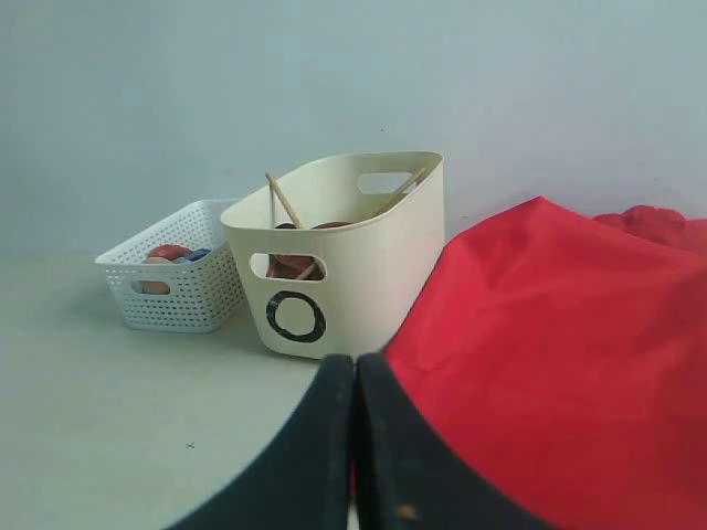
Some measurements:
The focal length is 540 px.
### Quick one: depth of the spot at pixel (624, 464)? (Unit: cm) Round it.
Around 35 cm.

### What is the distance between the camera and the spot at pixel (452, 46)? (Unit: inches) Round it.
Around 24 in.

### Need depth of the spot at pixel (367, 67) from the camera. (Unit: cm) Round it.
Around 64 cm.

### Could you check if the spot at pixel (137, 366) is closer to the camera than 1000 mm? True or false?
True.

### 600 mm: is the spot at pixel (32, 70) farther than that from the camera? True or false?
True.

